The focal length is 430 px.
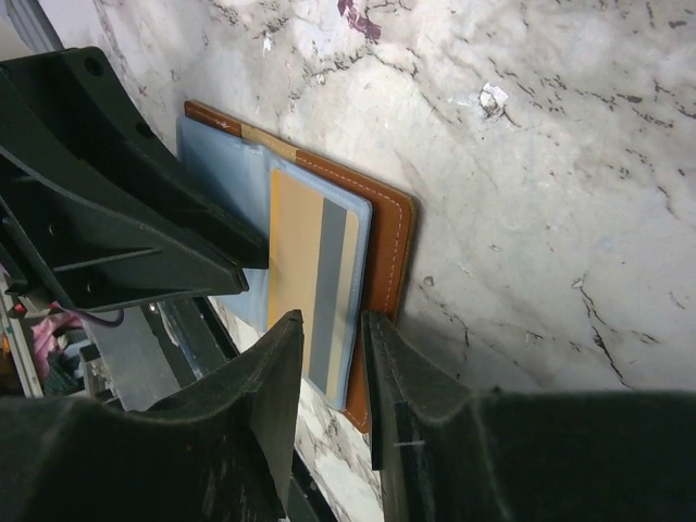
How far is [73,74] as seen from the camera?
0.582ft

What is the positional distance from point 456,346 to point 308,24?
11.9cm

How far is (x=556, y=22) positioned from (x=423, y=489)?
94mm

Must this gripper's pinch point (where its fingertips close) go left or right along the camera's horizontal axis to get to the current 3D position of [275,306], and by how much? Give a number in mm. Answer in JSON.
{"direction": "left", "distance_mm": 29}

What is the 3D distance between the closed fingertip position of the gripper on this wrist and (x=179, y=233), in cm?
7.5

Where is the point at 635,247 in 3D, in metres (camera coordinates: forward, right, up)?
(0.090, 0.060, 0.004)

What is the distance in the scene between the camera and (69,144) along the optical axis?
0.186m

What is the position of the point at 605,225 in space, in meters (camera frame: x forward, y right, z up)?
(0.093, 0.056, 0.008)

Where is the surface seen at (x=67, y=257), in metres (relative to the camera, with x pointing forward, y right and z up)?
(0.181, -0.122, 0.003)

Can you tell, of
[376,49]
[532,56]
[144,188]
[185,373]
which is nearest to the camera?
[532,56]

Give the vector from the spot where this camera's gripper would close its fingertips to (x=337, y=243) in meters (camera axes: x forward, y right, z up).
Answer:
(0.002, 0.001, 0.027)

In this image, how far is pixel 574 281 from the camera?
3.99 inches

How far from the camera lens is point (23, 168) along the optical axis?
15.4 centimetres

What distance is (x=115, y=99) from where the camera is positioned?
0.622 ft

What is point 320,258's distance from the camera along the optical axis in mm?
162

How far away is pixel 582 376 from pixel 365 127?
95 millimetres

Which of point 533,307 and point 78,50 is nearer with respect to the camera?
point 533,307

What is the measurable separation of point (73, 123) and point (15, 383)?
91.70 inches

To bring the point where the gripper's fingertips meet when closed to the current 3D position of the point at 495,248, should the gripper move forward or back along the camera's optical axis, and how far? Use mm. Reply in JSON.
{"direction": "back", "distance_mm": 34}

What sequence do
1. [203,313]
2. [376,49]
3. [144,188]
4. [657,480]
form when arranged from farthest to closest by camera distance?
[203,313] → [144,188] → [376,49] → [657,480]

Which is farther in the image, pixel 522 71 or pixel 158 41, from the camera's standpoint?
pixel 158 41

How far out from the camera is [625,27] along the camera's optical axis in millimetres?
81

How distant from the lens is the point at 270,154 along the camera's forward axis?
173 mm

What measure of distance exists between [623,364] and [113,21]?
0.344 meters

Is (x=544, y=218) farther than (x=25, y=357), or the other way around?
(x=25, y=357)

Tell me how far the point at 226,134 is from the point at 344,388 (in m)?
0.124

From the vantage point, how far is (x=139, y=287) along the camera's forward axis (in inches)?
7.48
